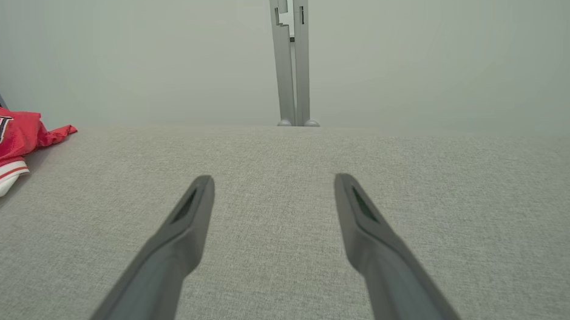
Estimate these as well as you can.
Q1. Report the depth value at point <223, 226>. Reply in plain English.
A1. About 10.5 inches from the camera.

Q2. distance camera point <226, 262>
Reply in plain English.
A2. The camera is 9.2 inches from point <226, 262>.

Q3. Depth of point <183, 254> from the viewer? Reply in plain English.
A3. It's about 3.1 inches away.

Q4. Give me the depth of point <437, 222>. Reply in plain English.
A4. Its depth is about 10.2 inches.

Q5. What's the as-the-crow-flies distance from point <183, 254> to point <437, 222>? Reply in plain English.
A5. Looks like 9.4 inches.

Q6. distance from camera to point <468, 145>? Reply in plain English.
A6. Its depth is about 14.5 inches.

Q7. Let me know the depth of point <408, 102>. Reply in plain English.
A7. It's 27.1 inches away.

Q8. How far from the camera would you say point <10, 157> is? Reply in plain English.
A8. Looks like 13.8 inches.

